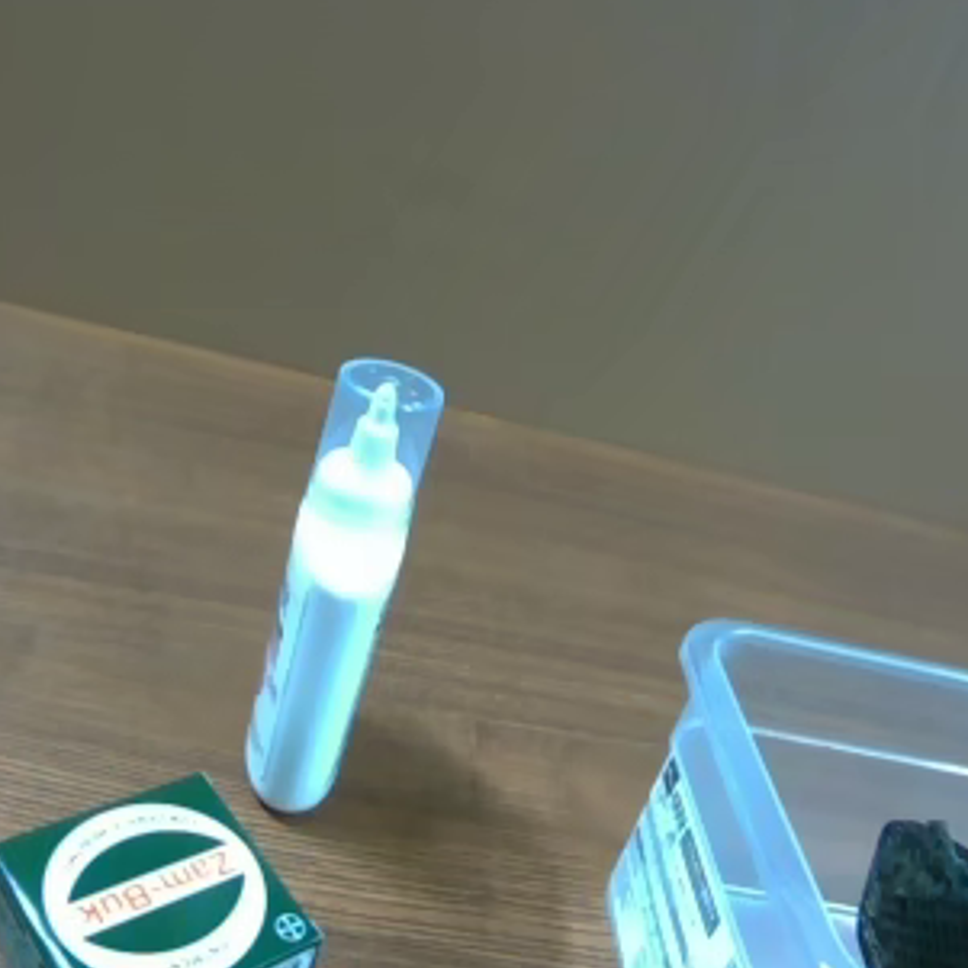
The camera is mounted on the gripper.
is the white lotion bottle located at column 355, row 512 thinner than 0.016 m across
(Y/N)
N.
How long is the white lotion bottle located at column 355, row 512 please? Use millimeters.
Roughly 140 mm.
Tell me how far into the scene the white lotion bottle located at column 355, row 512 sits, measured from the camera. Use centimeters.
Roughly 28.7 cm.
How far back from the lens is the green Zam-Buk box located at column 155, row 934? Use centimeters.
Roughly 25.4 cm.
